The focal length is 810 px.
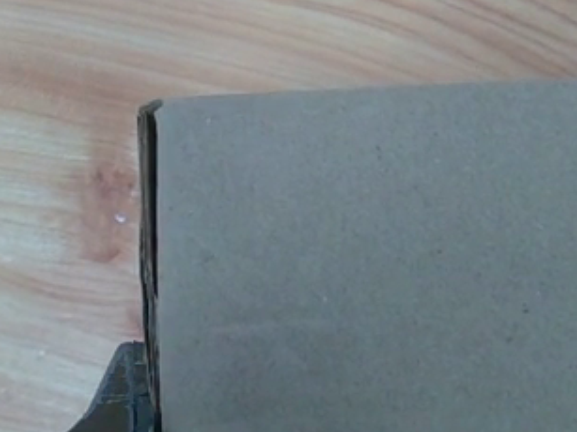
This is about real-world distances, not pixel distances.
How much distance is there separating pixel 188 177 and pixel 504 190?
0.131ft

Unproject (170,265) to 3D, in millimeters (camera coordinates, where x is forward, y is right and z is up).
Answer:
(104, -16, -7)

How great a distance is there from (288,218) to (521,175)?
29 mm

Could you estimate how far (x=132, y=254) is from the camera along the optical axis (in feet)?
0.659

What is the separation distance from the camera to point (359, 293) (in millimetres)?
102

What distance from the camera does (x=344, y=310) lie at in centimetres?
10.1

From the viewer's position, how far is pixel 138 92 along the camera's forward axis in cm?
21.0

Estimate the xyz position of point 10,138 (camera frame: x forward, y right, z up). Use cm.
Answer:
(20.6, -7.3, 2.0)

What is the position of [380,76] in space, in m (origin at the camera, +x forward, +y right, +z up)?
(0.213, 0.022, 0.035)

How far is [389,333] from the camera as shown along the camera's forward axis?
0.100m

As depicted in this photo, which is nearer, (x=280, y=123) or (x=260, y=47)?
(x=280, y=123)

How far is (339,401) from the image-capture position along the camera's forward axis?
9.8 centimetres

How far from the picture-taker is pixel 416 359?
0.099 m

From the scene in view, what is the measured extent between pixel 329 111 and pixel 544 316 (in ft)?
0.122

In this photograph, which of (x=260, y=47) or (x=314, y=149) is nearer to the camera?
(x=314, y=149)

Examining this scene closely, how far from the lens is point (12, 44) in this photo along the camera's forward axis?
21.2 centimetres

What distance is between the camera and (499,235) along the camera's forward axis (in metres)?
0.103

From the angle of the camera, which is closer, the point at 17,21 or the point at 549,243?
the point at 549,243

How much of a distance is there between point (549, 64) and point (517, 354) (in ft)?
0.436

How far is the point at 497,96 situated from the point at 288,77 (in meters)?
0.106
